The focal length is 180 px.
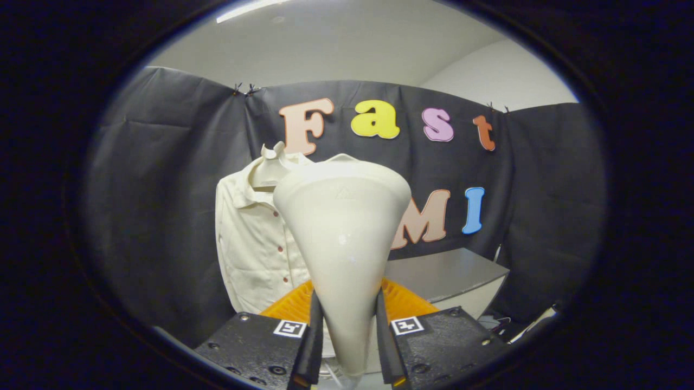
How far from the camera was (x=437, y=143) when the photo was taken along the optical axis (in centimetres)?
67.7

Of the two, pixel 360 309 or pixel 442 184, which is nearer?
pixel 360 309

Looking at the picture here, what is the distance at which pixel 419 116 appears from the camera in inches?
26.10

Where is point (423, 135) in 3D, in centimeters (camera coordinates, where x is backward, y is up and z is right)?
(-67.1, 31.3, 31.2)

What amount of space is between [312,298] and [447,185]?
766 millimetres

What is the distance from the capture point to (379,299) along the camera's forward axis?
0.091 meters

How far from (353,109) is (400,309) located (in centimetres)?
76.2

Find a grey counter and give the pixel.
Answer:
[450,273]

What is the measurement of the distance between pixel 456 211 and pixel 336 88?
85.7 cm

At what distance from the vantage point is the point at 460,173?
696 mm

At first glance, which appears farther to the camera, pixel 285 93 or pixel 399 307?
pixel 285 93

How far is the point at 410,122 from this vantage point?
66.4cm

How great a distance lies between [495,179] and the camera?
712 millimetres

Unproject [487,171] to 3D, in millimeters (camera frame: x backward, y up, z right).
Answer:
(-705, 159, 713)

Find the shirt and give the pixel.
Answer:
[255, 244]

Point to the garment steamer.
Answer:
(343, 233)

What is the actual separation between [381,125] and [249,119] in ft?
1.988

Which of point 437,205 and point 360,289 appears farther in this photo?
point 437,205

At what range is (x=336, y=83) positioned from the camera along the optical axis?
638 mm

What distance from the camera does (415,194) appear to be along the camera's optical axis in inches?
27.10
